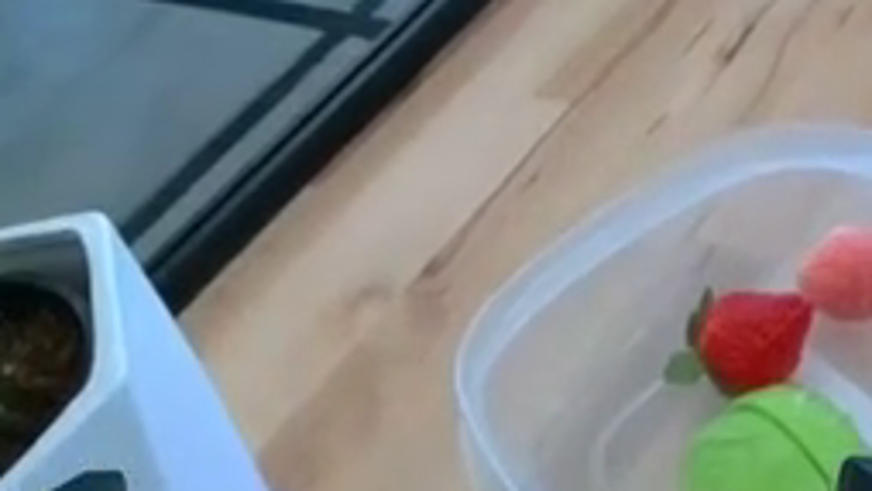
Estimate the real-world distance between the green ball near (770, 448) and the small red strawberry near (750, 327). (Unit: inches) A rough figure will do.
2 in
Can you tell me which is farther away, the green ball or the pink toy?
the pink toy
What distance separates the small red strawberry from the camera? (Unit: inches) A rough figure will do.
13 in
